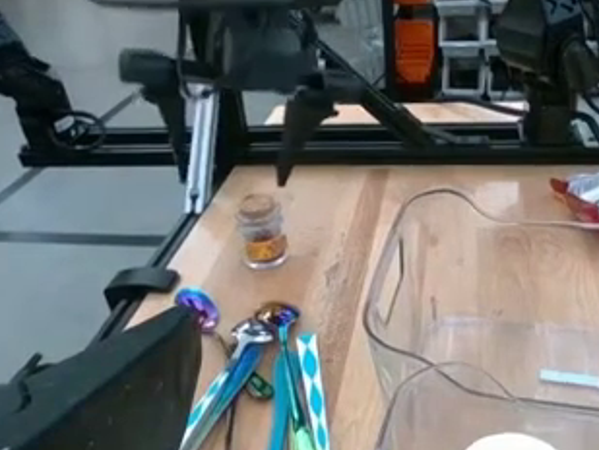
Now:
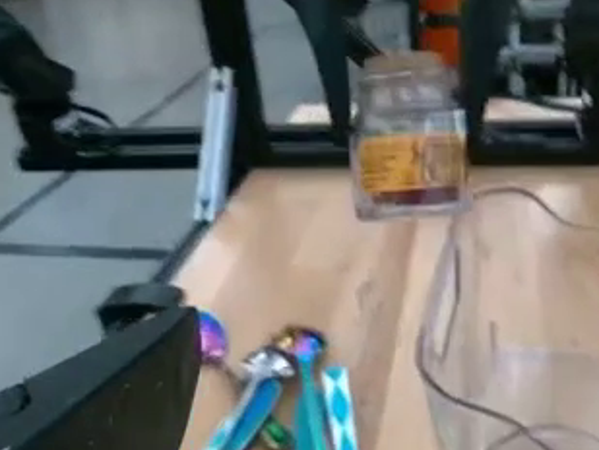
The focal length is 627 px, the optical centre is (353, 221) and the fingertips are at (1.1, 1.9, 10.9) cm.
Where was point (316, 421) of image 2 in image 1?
[291, 375]
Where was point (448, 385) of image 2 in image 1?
[396, 346]
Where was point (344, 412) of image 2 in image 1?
[313, 367]
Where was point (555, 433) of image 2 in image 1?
[481, 385]
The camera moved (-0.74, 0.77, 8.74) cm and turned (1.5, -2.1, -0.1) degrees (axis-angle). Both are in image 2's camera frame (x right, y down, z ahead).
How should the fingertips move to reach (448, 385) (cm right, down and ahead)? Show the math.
Same point in image 1: (396, 346)
Lens distortion: small
Corrected for the turn = (396, 346) rotated by (-1.5, 2.1, 0.1) degrees = (419, 364)
Shift in x = 419 - 448 = -29 px
Pixels from centre = 419 - 353 = 66 px
Depth = (focal length × move right - pixels from centre × move ahead) / shift = (627 × (-0.74) - 66 × 8.74) / (-29) = (-463.98 - 576.84) / (-29) = -1040.82 / (-29) = 35.9 cm
Right of the camera = (x - centre x) × depth / focal length = (448 - 353) × 35.9 / 627 = 5.4 cm
Down from the camera = (y - centre y) × depth / focal length = (385 - 221) × 35.9 / 627 = 9.4 cm
Offset = (right, down, depth) - fingertips = (5.4, 9.4, 35.9) - (1.1, 1.9, 10.9) = (4.3, 7.5, 25.0) cm
Between the fingers? no
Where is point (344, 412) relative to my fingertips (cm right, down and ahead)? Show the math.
Same point in image 1: (313, 367)
Lens distortion: small
Corrected for the turn = (313, 367) rotated by (-1.5, 2.1, 0.1) degrees = (336, 384)
Shift in y = 384 - 412 = -28 px
Pixels from centre = 384 - 221 = 163 px
Depth = (focal length × move down - pixels from centre × move ahead) / shift = (627 × 0.77 - 163 × 8.74) / (-28) = (482.79 - 1424.62) / (-28) = -941.83 / (-28) = 33.6 cm
Right of the camera = (x - centre x) × depth / focal length = (344 - 353) × 33.6 / 627 = -0.5 cm
Down from the camera = (y - centre y) × depth / focal length = (412 - 221) × 33.6 / 627 = 10.2 cm
Offset = (right, down, depth) - fingertips = (-0.5, 10.2, 33.6) - (1.1, 1.9, 10.9) = (-1.6, 8.3, 22.7) cm
Between the fingers? no
